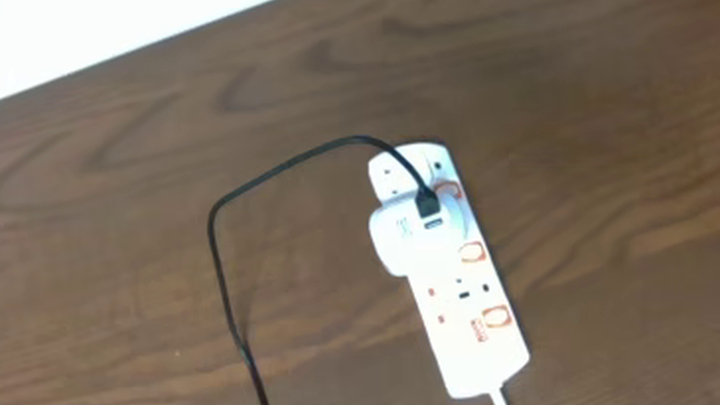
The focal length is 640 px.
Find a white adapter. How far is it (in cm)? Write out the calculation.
Location: (432, 249)
Edge pixels: (397, 160), (489, 391)
Size in pixels = √((489 - 397)² + (391 - 160)²) = 249 px
Actual size ≈ 19.6 cm
Depth = focal length · actual size / size in pixels = 640 · 19.6 / 249 = 50.4 cm
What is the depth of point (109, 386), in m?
0.529
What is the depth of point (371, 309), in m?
0.514
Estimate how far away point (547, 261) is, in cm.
50.5
